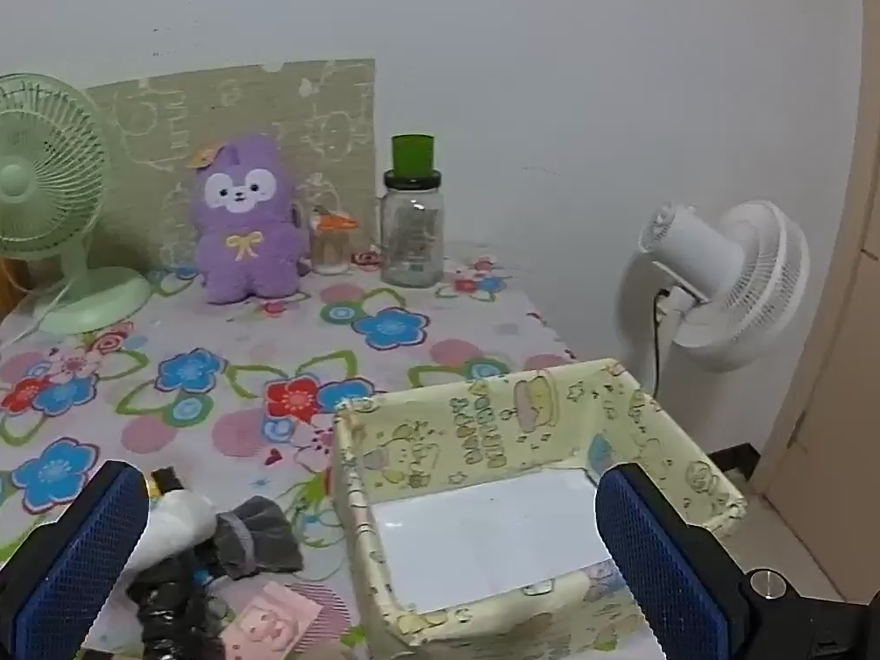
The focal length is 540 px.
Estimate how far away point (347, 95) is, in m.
0.70
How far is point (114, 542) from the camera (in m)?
0.09
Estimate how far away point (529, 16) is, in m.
0.67
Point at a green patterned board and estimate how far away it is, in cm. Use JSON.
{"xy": [314, 106], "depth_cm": 70.3}
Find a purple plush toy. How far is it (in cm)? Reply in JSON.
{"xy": [251, 248], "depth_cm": 64.0}
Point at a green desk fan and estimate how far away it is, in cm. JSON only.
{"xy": [22, 153], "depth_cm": 46.0}
